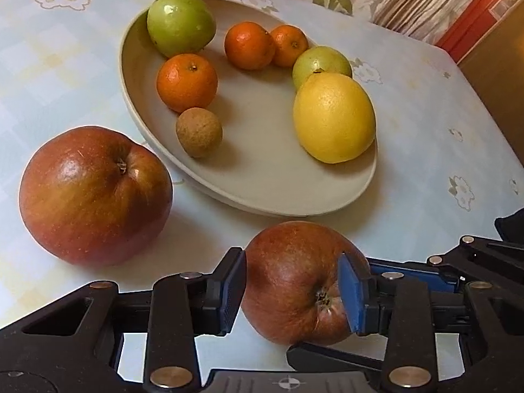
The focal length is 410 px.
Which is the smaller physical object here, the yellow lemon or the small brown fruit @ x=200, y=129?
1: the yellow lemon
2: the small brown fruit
2
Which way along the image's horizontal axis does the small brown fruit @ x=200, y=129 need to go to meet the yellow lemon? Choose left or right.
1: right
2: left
1
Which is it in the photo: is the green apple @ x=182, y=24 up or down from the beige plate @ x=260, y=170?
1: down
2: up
2
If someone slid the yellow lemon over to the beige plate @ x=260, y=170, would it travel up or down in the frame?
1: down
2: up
1
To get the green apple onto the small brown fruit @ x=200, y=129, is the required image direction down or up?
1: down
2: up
1
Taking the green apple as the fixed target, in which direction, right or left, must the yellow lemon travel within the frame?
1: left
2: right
1
